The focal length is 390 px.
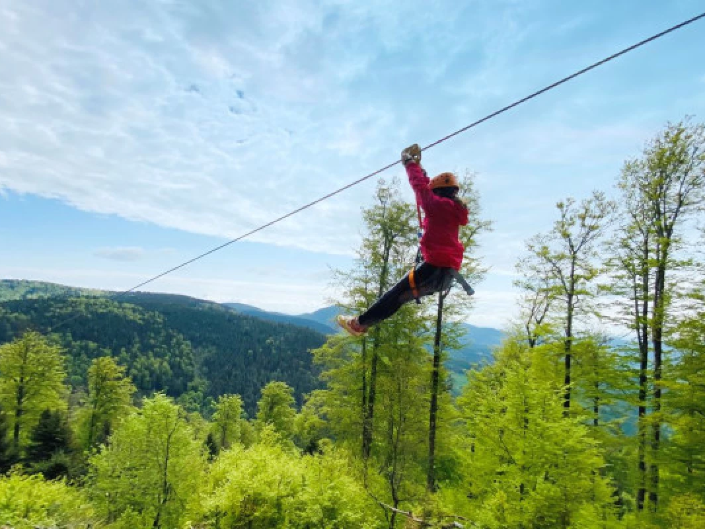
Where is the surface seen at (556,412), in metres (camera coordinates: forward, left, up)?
(11.07, -5.87, -4.27)

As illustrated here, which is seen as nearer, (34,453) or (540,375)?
(540,375)

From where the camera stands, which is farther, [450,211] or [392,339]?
[392,339]

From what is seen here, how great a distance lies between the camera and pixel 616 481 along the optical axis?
22666mm

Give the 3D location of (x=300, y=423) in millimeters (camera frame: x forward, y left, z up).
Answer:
(34133, 4396, -13782)

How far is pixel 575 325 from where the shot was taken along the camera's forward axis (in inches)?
608

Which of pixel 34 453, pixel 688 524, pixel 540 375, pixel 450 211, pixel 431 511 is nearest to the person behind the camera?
pixel 450 211

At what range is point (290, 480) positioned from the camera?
509 inches

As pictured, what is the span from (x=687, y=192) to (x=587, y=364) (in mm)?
7424

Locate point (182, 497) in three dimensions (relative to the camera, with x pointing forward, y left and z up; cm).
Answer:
(1851, 788, -1084)

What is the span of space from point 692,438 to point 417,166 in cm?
1316

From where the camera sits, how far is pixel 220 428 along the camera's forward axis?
134 ft

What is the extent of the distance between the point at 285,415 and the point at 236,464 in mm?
24938

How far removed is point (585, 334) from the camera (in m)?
15.3

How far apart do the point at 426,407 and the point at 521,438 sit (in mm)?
4219

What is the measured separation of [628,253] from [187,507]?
20.3 m

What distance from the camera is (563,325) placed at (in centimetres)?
1558

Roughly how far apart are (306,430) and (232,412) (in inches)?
862

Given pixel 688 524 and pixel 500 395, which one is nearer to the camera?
pixel 688 524

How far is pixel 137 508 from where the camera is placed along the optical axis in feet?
59.9

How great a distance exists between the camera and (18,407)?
29.2 meters

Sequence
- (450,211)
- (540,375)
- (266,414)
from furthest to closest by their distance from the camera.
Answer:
(266,414), (540,375), (450,211)

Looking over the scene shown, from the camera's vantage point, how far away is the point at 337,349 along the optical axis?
17216mm
